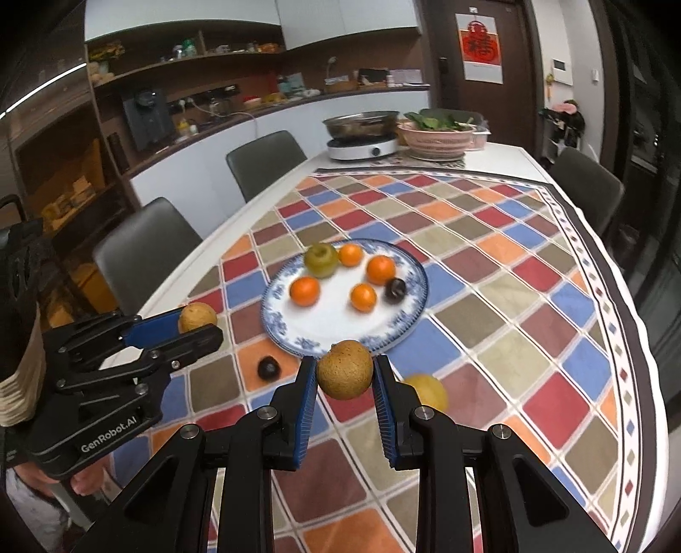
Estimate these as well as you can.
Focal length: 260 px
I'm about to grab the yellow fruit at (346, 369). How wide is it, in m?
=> It's about 0.027m across.
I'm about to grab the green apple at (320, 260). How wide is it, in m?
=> It's about 0.046m across.
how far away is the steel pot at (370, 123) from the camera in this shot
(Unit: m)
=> 0.645m or so.
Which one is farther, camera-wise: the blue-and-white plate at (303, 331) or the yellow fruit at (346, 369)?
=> The blue-and-white plate, by depth.
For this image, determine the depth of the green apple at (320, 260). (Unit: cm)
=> The camera is 34.2cm from the green apple at (320, 260).
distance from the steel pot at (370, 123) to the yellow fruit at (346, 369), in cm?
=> Around 75.3cm.
